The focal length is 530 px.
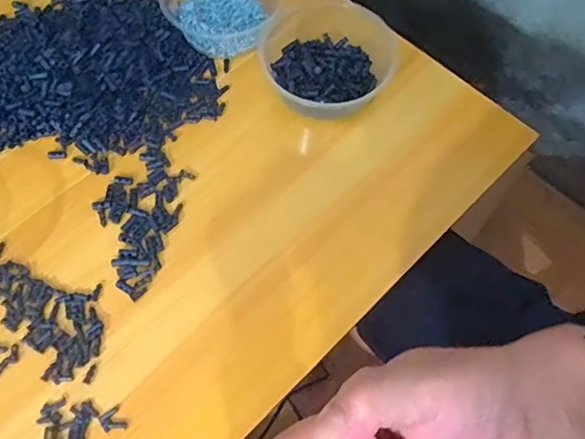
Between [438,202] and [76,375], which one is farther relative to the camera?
[438,202]

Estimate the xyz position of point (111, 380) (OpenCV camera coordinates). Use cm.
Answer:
(-15.7, 13.9, 45.4)

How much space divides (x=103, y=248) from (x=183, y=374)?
0.472 feet

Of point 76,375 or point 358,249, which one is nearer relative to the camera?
point 76,375

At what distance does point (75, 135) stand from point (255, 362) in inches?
11.85

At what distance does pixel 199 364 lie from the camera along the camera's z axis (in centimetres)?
46.1

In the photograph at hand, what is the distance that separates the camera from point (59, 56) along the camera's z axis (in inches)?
21.74

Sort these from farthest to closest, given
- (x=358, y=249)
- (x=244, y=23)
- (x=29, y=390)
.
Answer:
(x=244, y=23)
(x=358, y=249)
(x=29, y=390)

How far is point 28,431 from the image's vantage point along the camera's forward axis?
433 millimetres

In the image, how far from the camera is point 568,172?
105.1 cm

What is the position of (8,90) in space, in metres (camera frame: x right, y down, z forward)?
(-0.299, -0.135, 0.542)

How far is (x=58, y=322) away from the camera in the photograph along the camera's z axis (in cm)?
47.1

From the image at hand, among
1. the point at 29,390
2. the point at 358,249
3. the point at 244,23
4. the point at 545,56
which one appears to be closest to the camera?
the point at 29,390

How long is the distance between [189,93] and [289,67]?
0.374 ft

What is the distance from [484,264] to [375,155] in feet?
0.513

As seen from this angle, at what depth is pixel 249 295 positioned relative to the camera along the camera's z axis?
48.9 cm

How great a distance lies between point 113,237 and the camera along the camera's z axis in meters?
0.504

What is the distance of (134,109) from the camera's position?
21.96 inches

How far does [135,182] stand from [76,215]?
6.5 cm

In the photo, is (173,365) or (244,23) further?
(244,23)

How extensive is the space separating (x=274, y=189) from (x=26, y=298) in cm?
25.6

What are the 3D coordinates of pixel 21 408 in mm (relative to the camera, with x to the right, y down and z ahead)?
(-229, 158, 440)

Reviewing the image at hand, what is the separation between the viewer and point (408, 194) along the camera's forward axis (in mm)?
556
